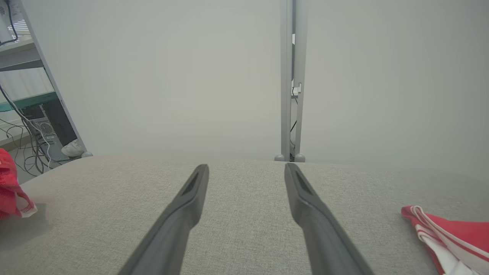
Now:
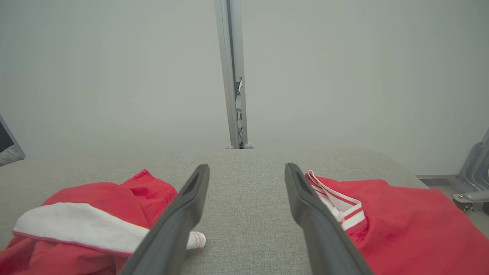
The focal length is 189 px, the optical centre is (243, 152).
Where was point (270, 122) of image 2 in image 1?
[328, 131]
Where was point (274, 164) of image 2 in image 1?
[352, 187]
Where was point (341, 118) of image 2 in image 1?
[416, 131]
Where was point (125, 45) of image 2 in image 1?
[185, 48]
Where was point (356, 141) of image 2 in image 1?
[430, 160]
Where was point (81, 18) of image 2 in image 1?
[146, 23]
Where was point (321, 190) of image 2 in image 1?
[432, 233]
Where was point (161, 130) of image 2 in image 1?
[211, 134]
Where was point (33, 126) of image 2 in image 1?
[96, 123]
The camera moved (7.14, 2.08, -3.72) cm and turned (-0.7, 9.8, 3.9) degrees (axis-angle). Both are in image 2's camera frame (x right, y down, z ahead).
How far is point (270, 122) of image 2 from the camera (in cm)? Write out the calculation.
In image 1: (328, 131)
Lens distortion: small
Without the rotation = (328, 131) rotated by (0.7, -9.8, -3.9) degrees = (290, 126)
Shift in x = 290 − 270 = 20 px
Pixels from centre = 290 − 243 = 47 px
Depth = (focal length × move right − pixels from centre × move ahead) / shift = (189 × 7.14 − 47 × (-3.72)) / 20 = (1349.46 − (-174.84)) / 20 = 1524.3 / 20 = 76.2 cm
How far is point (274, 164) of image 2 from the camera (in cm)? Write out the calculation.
In image 1: (352, 187)
Lens distortion: small
Without the rotation = (352, 187) rotated by (0.7, -9.8, -3.9) degrees = (314, 176)
Shift in x = 314 − 274 = 40 px
Pixels from centre = 314 − 243 = 71 px
Depth = (focal length × move right − pixels from centre × move ahead) / shift = (189 × 7.14 − 71 × (-3.72)) / 40 = (1349.46 − (-264.12)) / 40 = 1613.58 / 40 = 40.3 cm
